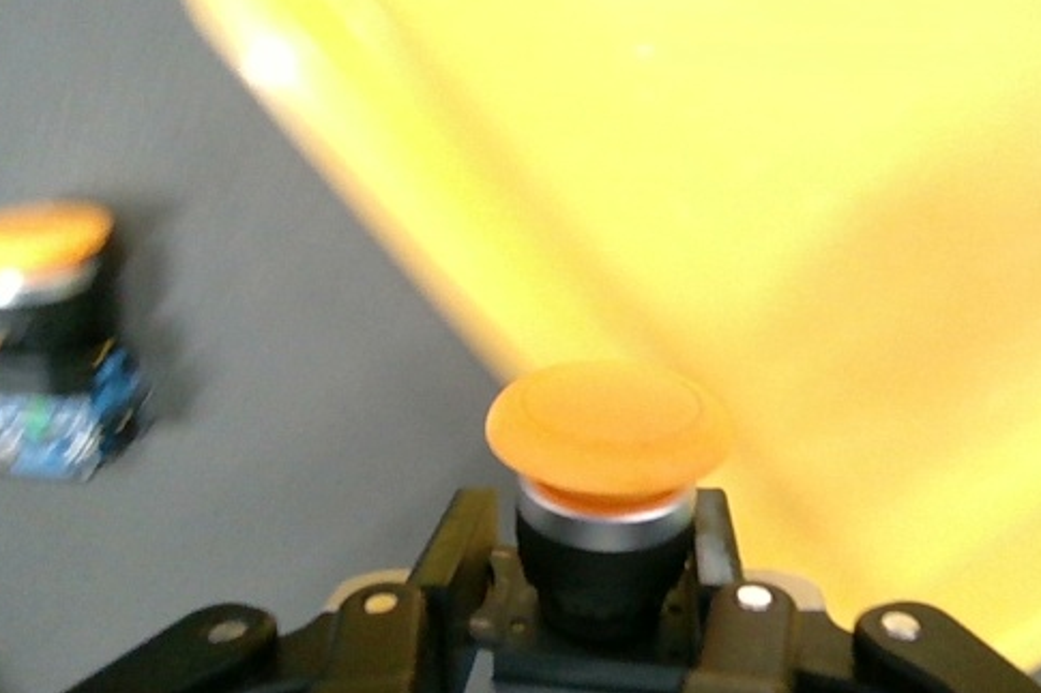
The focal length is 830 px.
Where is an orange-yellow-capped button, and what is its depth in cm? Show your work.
Position in the image: (617, 432)
Edge pixels: (488, 423), (730, 439)
Span in the image = sqrt((730 - 488)**2 + (439 - 423)**2) = 243 px
Physical span ~ 3.7 cm
Depth = focal length * physical span / span in the image = 830 * 3.7 / 243 = 12.6 cm
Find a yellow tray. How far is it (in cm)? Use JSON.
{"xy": [838, 78], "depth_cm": 24.2}
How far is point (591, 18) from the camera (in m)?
0.239
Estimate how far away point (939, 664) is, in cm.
10.1
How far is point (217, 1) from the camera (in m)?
0.211
